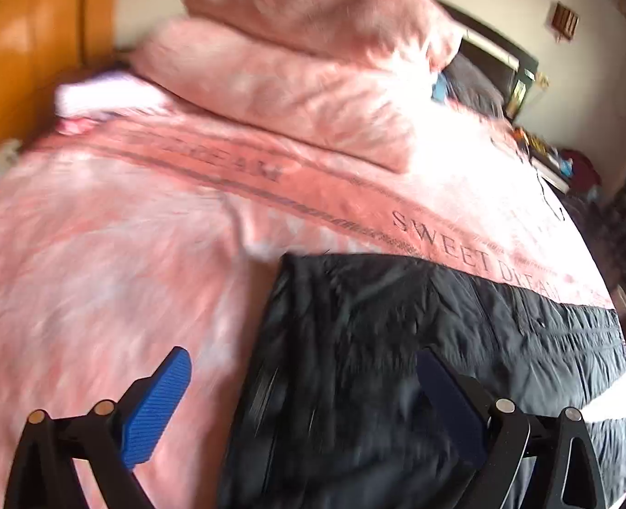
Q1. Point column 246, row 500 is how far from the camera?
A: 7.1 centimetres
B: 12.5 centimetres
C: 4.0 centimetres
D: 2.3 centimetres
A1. B

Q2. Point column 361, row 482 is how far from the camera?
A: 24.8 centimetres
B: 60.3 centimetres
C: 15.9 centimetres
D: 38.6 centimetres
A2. C

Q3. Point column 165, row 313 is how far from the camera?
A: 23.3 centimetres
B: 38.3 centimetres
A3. A

